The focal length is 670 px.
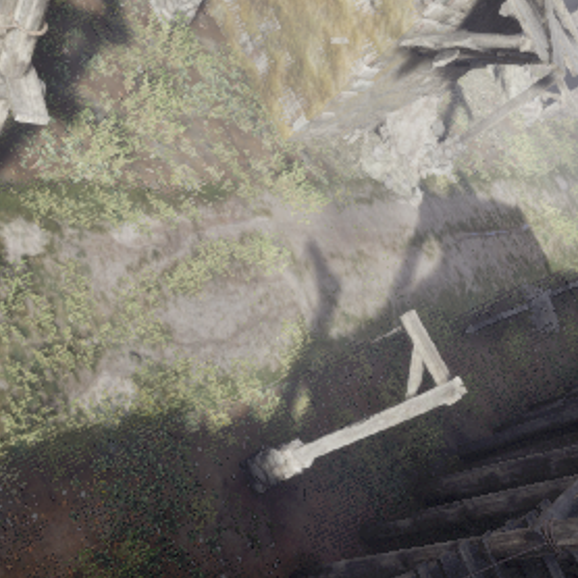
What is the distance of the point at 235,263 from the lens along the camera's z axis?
15388 millimetres

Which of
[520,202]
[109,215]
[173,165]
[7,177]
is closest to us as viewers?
[7,177]

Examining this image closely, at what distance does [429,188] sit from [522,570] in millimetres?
15577

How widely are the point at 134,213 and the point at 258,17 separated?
25.5ft

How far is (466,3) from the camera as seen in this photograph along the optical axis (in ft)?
55.6

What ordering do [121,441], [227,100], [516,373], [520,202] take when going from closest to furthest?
[121,441] < [227,100] < [516,373] < [520,202]

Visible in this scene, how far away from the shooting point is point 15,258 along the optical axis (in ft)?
37.9

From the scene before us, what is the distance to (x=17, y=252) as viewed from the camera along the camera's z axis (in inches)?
458

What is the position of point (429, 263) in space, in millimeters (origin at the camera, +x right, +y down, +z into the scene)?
(4272, -672, 20975)

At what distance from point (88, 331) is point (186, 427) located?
2552mm

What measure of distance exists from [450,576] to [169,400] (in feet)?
19.3

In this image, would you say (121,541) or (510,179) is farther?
(510,179)

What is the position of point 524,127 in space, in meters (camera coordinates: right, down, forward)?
(10.44, -6.95, 31.34)

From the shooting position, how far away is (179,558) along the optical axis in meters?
10.9

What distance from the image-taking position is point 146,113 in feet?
53.8

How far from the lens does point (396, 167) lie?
21807 mm

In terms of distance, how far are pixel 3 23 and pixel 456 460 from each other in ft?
46.4

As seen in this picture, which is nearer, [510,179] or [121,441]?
[121,441]

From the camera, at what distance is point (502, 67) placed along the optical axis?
3117 centimetres

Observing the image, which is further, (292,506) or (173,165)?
(173,165)

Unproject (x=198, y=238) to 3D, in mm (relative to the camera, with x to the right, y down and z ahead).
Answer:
(-2037, -1048, 14903)

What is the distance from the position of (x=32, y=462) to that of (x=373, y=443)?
8359mm

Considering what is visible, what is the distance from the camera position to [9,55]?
9.86 meters
